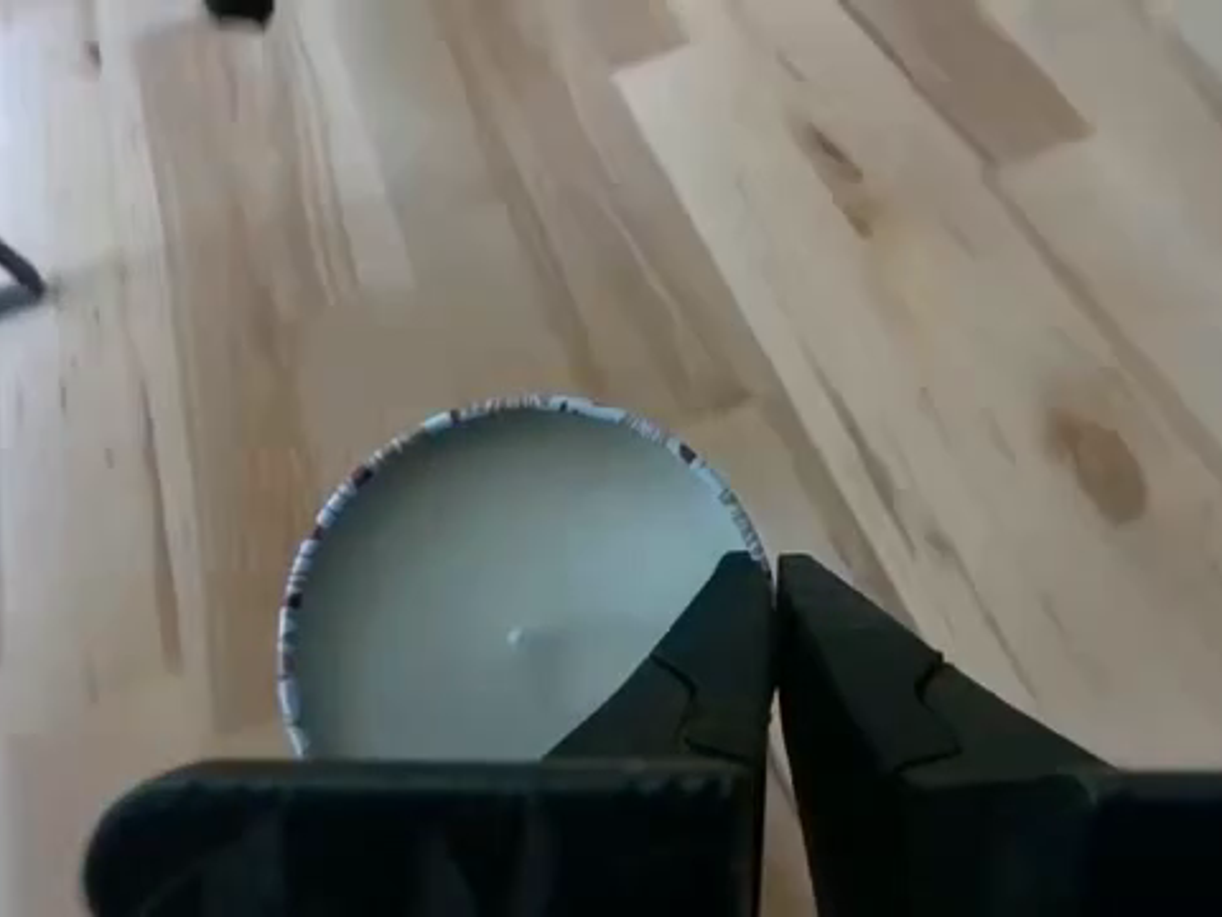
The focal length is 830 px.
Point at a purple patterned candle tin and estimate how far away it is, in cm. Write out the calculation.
Location: (512, 551)
Edges: (293, 744), (662, 431)
Size in the image = sqrt((662 - 293)^2 + (744 - 431)^2) = 484 px
Actual size ≈ 5.6 cm
Depth = focal length * actual size / size in the image = 830 * 5.6 / 484 = 9.6 cm
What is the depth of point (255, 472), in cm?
23.7
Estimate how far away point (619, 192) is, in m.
0.271
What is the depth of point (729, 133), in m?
0.279
